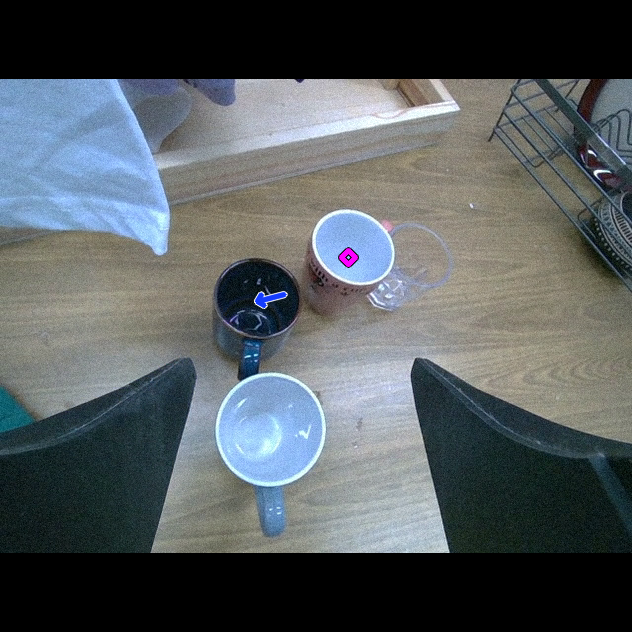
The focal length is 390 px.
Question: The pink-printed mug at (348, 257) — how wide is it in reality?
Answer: 7.9 centimetres

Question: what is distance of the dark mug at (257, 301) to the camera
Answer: 33.7 centimetres

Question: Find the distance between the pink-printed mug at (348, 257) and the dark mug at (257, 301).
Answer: 9.2 centimetres

